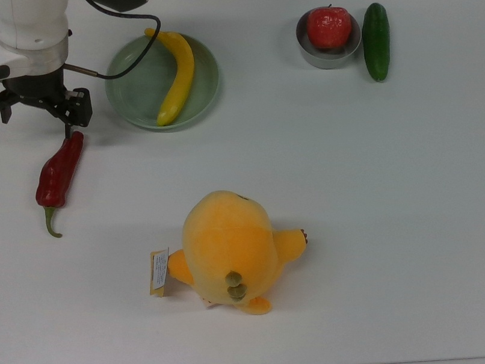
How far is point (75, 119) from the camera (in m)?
0.80
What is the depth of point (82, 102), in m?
0.76
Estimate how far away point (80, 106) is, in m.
0.76
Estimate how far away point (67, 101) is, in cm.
79.1
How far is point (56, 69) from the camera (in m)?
0.70
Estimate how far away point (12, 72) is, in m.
0.65
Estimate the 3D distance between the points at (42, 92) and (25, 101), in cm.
6.9
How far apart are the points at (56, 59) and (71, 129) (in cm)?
17.2
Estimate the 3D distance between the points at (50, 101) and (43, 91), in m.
0.05
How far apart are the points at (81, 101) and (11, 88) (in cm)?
9.0
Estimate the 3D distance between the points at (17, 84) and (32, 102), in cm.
7.1
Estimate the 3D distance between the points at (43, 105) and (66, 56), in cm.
10.0
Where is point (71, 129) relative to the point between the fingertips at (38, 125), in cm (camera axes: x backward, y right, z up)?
1.0, 5.5, -0.7
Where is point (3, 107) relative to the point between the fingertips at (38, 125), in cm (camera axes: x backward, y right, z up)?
4.2, -3.3, 2.4
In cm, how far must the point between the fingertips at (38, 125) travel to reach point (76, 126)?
6.1
